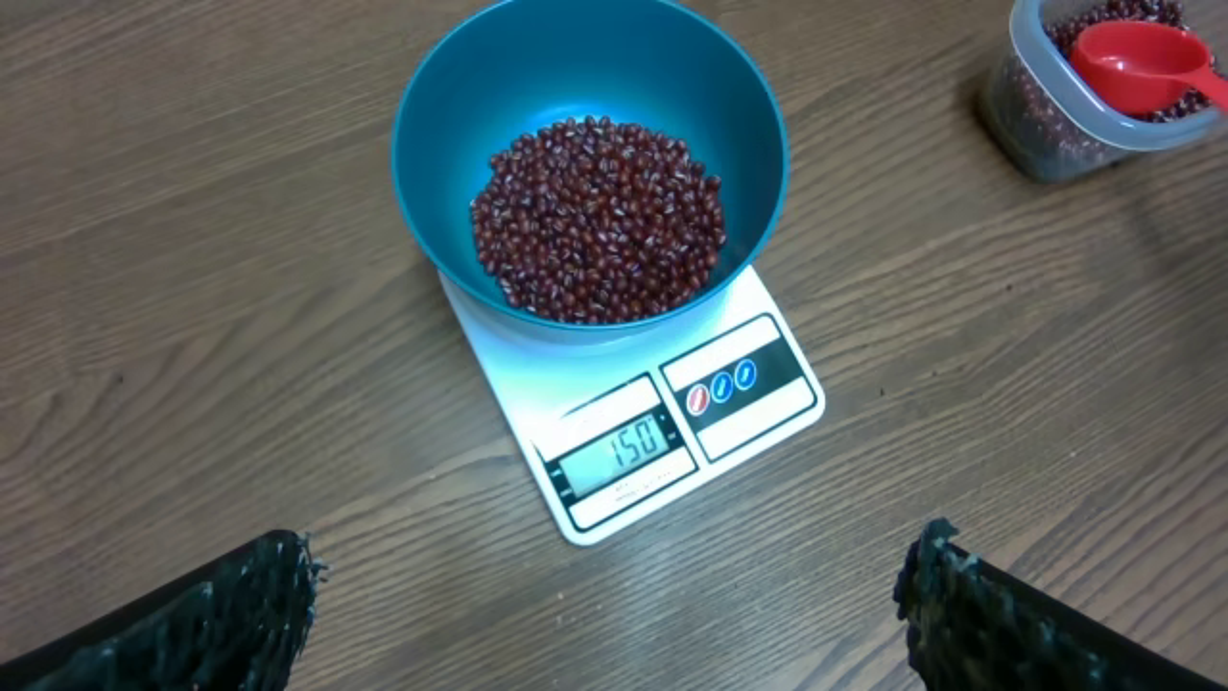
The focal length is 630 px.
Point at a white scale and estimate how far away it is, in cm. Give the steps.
Position in the image: (641, 411)
Opposite edges: (507, 415), (762, 287)
Size in pixels = √((762 − 507)² + (415 − 287)²) = 285 px
Physical size ≈ 15.2 cm
Distance from the camera = focal length × physical size ÷ size in pixels = 630 × 15.2 ÷ 285 = 33.6 cm
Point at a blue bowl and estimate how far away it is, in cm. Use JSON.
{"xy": [547, 60], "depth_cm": 31.5}
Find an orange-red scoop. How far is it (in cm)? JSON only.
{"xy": [1140, 60], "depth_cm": 37.2}
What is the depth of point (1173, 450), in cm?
34.7
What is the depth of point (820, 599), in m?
0.314
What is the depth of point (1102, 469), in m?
0.342
